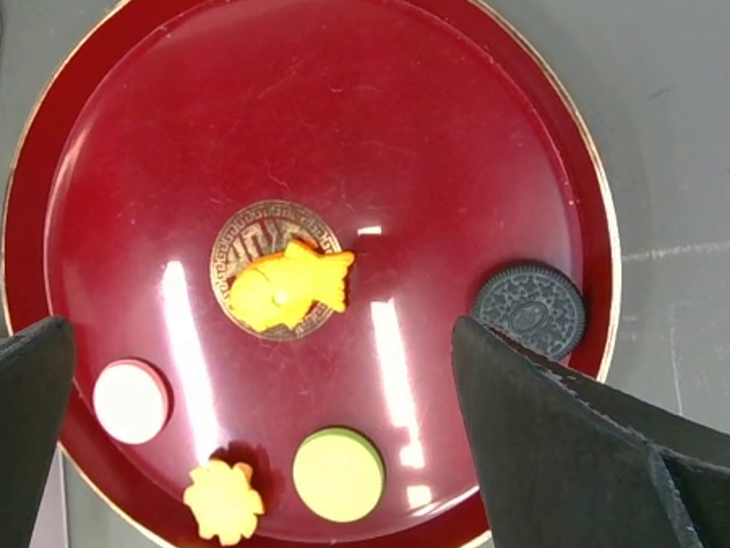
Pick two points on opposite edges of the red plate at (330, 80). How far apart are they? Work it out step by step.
True size ≈ 29.8 cm
Edges: (120, 512), (487, 9)
Size in pixels = sqrt((487 - 120)^2 + (512 - 9)^2) = 623 px
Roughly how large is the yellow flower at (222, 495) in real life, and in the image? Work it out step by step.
True size ≈ 4.0 cm
Edges: (207, 464), (242, 538)
Size in pixels = sqrt((242 - 207)^2 + (538 - 464)^2) = 82 px
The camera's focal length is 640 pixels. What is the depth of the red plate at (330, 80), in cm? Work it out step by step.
Distance = focal length * true size / size in pixels = 640 * 29.8 / 623 = 30.6 cm
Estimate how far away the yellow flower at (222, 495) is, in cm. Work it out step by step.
Distance = focal length * true size / size in pixels = 640 * 4.0 / 82 = 31.2 cm
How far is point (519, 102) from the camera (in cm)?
27.5
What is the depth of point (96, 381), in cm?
35.5
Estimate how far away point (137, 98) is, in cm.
33.6
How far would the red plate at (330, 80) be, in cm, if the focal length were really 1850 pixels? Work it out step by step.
Distance = focal length * true size / size in pixels = 1850 * 29.8 / 623 = 88.5 cm
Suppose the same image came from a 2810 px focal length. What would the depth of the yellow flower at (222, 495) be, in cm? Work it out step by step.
Distance = focal length * true size / size in pixels = 2810 * 4.0 / 82 = 137.1 cm
